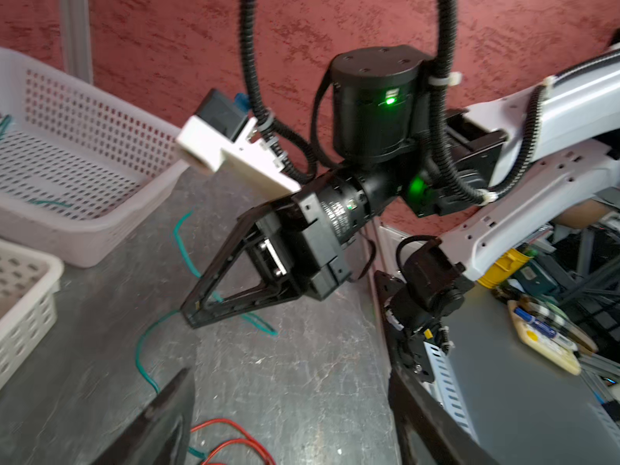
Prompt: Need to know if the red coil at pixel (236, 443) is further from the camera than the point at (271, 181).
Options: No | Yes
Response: Yes

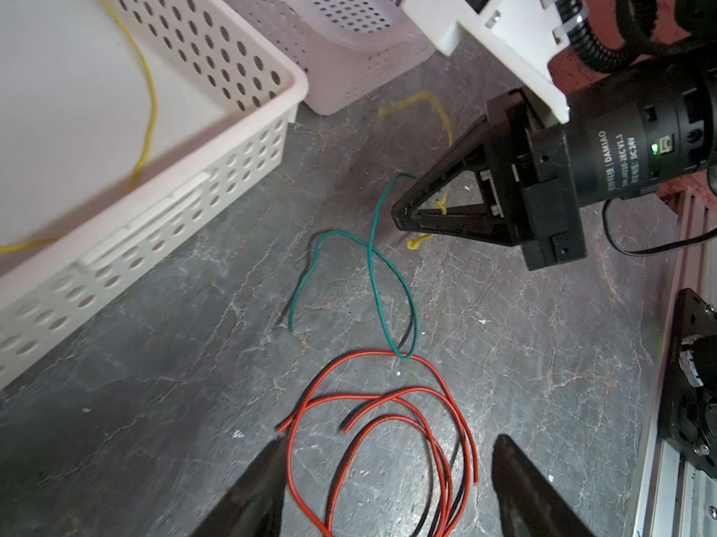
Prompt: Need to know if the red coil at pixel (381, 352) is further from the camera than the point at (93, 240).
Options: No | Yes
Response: Yes

